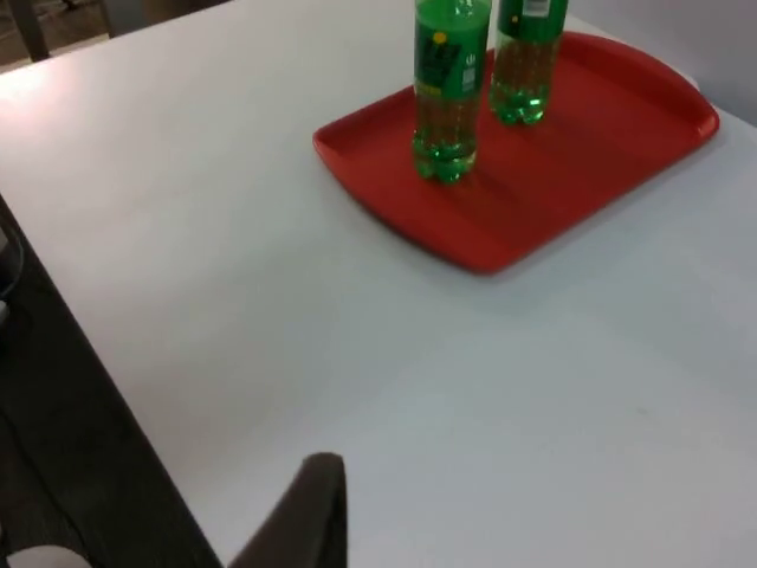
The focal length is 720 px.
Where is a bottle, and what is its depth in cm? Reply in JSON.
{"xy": [451, 26], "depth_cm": 57.4}
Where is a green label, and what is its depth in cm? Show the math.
Pixel: (451, 58)
Endpoints: (415, 59), (484, 60)
Apparent size = sqrt((484 - 415)^2 + (60 - 59)^2) = 69 px
Actual size: about 5.7 cm
Distance = focal length * actual size / apparent size = 720 * 5.7 / 69 = 59.5 cm
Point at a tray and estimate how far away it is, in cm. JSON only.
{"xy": [623, 117], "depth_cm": 75.7}
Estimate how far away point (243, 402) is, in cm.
52.9
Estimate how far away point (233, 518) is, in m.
0.47
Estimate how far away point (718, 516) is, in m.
0.47
